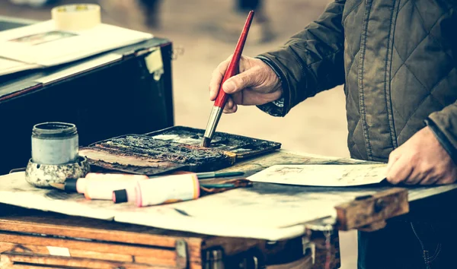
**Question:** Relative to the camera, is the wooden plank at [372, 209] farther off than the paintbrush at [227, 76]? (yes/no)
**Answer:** No

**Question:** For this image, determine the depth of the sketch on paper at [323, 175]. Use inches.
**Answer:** 67.4 in

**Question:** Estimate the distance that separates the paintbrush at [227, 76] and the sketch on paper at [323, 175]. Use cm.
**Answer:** 27.2 cm

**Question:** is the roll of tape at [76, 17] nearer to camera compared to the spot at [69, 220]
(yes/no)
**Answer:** No

